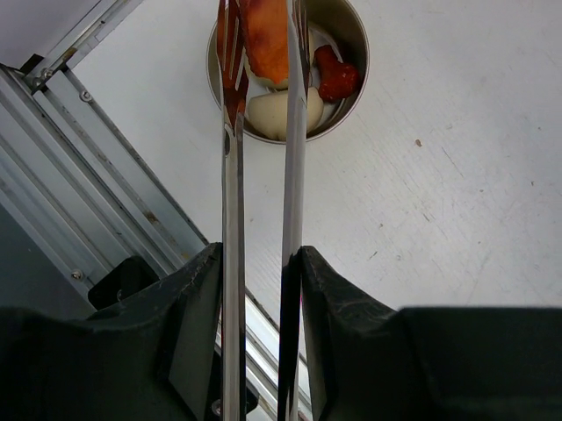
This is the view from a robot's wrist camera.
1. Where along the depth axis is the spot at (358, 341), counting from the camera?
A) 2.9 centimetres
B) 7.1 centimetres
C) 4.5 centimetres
C) 4.5 centimetres
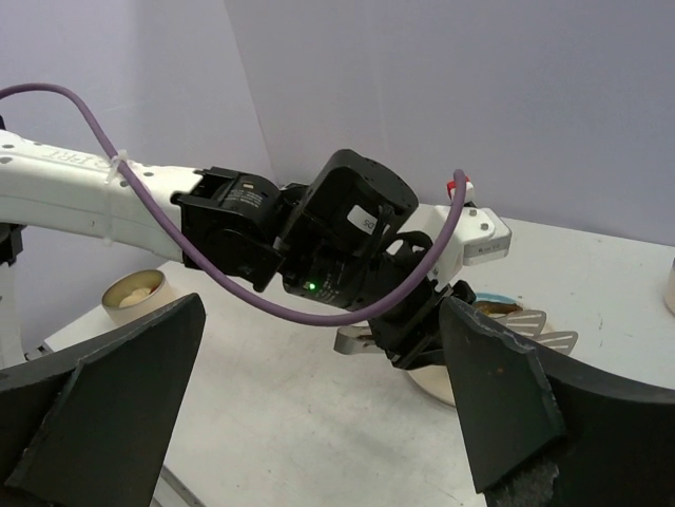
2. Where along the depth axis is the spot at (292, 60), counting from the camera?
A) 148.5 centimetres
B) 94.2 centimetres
B) 94.2 centimetres
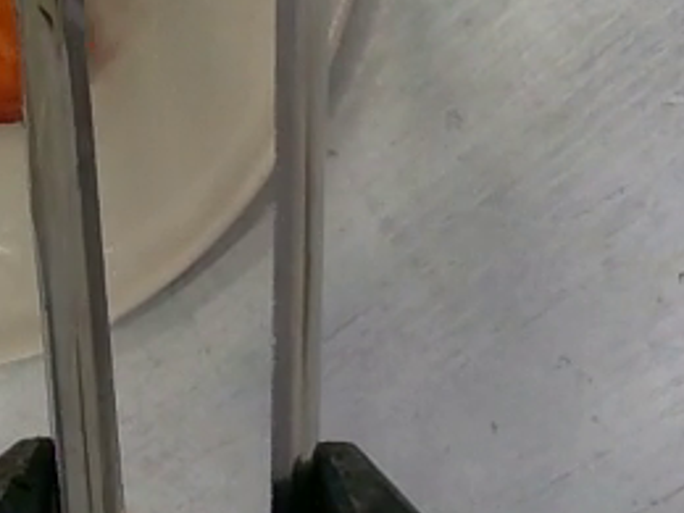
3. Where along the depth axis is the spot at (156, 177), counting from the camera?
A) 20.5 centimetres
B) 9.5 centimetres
A) 20.5 centimetres
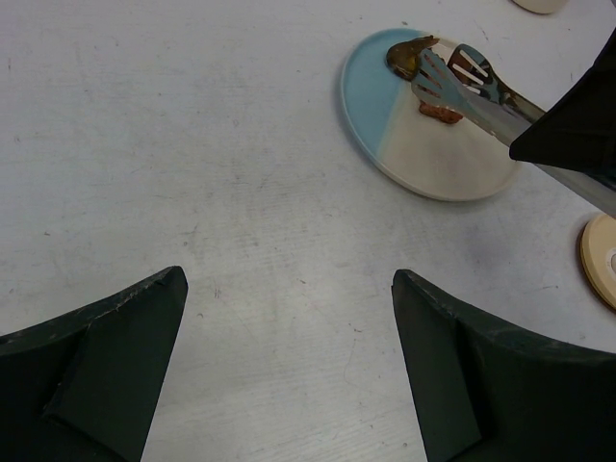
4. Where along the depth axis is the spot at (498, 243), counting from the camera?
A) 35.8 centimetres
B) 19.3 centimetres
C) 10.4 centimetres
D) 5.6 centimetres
A) 35.8 centimetres
